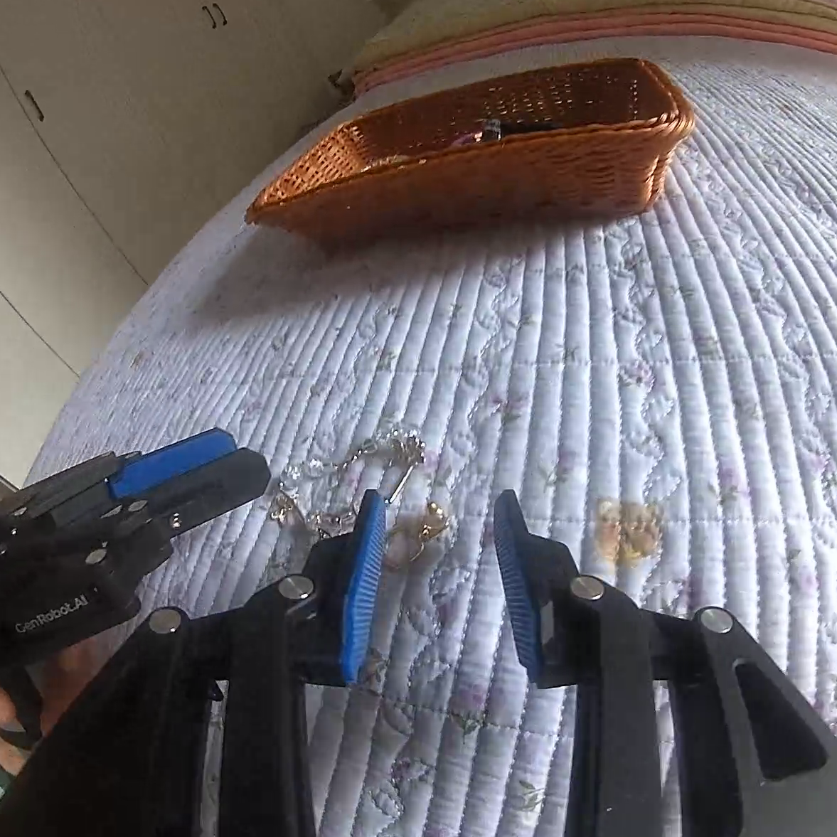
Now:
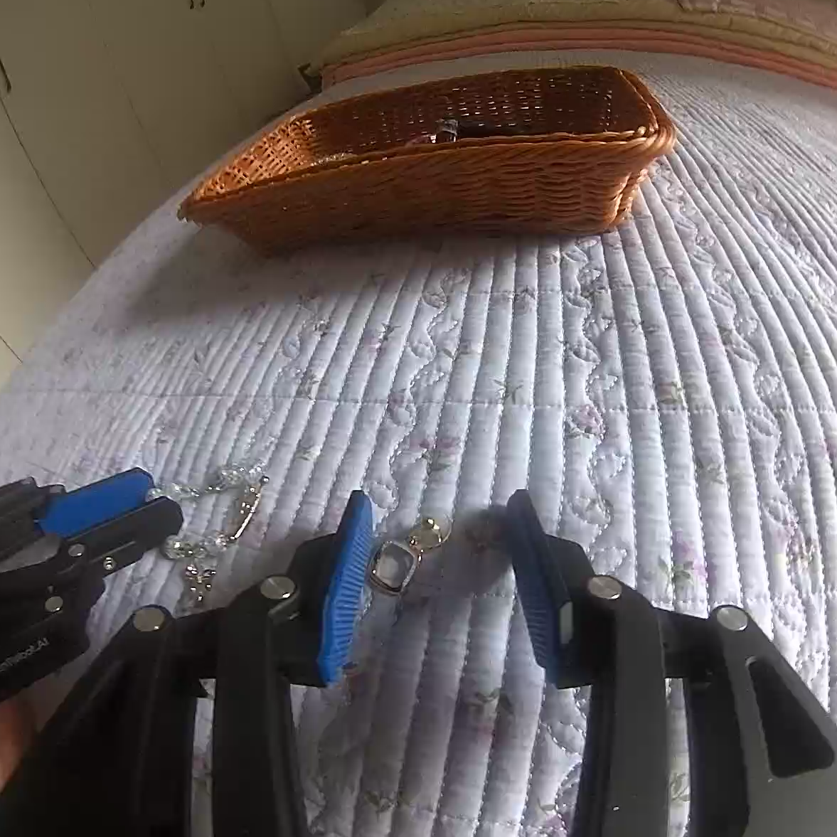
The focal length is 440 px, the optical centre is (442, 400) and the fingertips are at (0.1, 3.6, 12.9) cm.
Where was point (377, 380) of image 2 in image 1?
[450, 351]
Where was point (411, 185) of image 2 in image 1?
[462, 180]
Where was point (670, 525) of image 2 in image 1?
[716, 456]
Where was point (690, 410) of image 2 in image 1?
[727, 359]
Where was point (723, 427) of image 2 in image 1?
[757, 372]
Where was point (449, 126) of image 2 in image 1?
[493, 125]
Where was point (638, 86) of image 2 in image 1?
[659, 75]
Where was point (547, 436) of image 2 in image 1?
[604, 386]
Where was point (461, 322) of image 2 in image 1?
[521, 298]
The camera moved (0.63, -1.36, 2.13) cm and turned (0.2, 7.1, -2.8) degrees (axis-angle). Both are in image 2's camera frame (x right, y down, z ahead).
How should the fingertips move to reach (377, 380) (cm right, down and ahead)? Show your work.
Match in image 1: (450, 351)
Lens distortion: small
Without the rotation = (450, 351) rotated by (-0.2, -7.1, 2.8) degrees = (398, 351)
Parallax in y = 351 - 380 = -29 px
Pixels from centre = 351 - 400 = -49 px
Depth = (focal length · move down - pixels from centre · move ahead) / parallax = (440 · (-1.36) - (-49) · 2.13) / (-29) = (-598.4 - (-104.37)) / (-29) = -494.03 / (-29) = 17.0 cm
Right of the camera = (x - centre x) · depth / focal length = (377 - 442) · 17.0 / 440 = -2.5 cm
Down from the camera = (y - centre y) · depth / focal length = (380 - 400) · 17.0 / 440 = -0.8 cm
Offset = (right, down, depth) - fingertips = (-2.5, -0.8, 17.0) - (0.1, 3.6, 12.9) = (-2.6, -4.4, 4.1) cm
Between the fingers? no
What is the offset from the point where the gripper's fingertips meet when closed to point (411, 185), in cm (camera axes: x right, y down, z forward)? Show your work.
Match in image 1: (462, 180)
Lens distortion: too large to triangulate
Estimated depth ≈ 18.6 cm
Right of the camera ≈ -1.4 cm
Down from the camera ≈ -10.0 cm
Offset = (right, down, depth) - fingertips = (-1.4, -10.0, 18.6) - (0.1, 3.6, 12.9) = (-1.5, -13.6, 5.7) cm
Between the fingers? no
